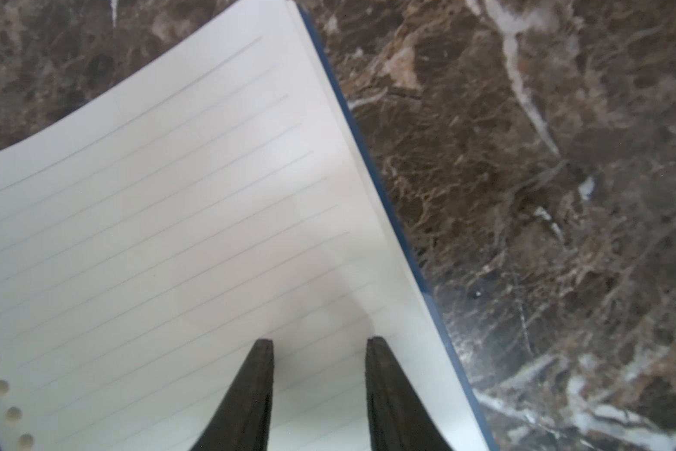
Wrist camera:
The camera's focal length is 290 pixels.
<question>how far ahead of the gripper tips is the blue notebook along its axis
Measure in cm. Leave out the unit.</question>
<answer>2.3</answer>
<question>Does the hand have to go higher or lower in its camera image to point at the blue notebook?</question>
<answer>up</answer>
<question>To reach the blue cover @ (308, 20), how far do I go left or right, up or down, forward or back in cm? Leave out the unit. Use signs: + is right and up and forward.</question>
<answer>[-0.4, 9.2, 5.9]</answer>
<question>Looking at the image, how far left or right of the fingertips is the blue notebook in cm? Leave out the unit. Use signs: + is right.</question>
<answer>-4.6</answer>
